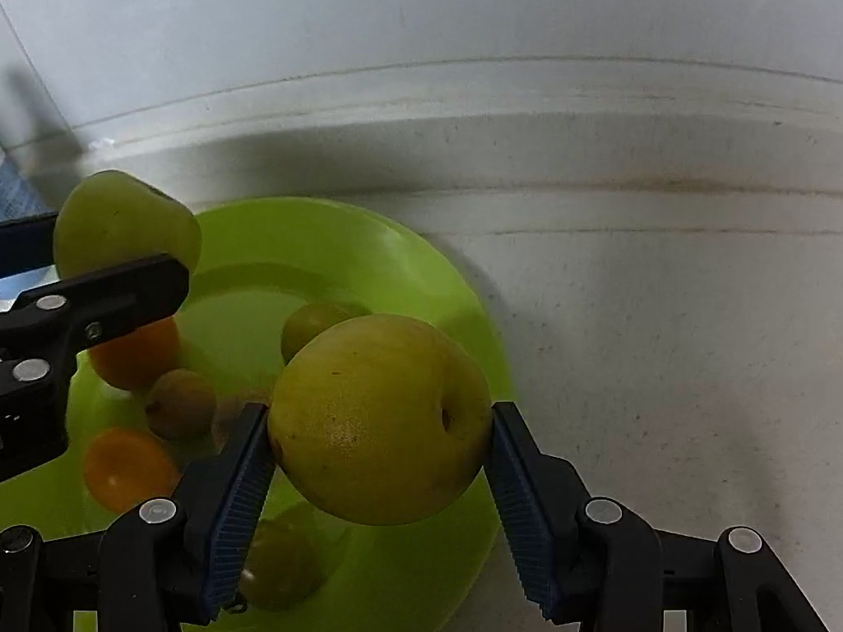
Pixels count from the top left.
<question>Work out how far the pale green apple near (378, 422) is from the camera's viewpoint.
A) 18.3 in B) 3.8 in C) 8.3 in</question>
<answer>B) 3.8 in</answer>
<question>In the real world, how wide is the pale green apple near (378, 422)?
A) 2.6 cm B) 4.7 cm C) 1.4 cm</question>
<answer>B) 4.7 cm</answer>
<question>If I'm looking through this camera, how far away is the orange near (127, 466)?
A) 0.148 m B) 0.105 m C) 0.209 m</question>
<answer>A) 0.148 m</answer>
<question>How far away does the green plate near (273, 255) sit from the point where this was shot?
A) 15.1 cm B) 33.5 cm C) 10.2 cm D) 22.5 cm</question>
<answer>D) 22.5 cm</answer>
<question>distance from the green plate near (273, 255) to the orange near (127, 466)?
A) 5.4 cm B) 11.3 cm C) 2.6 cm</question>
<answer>B) 11.3 cm</answer>
